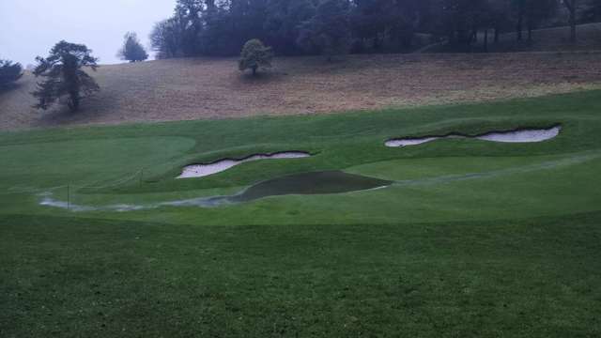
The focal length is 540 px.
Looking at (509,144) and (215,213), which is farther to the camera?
(509,144)

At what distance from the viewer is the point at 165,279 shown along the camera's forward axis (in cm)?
1645

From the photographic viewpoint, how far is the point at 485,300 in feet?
45.4

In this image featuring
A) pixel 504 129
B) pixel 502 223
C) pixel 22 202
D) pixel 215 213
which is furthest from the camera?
pixel 504 129

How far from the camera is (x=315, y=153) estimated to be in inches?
1570

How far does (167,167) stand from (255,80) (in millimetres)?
37865

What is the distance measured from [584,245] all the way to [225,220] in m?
13.8

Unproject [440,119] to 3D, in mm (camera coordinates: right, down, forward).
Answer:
(12023, -4222, 46156)

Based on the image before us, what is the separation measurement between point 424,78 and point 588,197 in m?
42.1

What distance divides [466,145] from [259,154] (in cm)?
1488

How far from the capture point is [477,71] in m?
61.7

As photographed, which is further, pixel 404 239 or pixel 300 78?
pixel 300 78

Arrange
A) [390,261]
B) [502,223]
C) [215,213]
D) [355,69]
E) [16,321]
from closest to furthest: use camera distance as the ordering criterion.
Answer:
[16,321] → [390,261] → [502,223] → [215,213] → [355,69]

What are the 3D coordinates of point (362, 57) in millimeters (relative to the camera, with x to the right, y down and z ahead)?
(8873, -16053, 77750)

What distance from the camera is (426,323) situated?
1277 cm

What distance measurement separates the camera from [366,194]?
26172 mm

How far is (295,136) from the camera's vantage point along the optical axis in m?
46.6

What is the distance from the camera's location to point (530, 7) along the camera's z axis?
2776 inches

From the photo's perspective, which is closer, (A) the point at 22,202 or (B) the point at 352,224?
(B) the point at 352,224

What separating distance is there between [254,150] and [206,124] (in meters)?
14.4

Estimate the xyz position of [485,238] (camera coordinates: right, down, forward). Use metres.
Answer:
(6.49, 2.42, 18.86)

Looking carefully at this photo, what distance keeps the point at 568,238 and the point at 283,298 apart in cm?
1021

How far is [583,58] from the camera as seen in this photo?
58406 mm
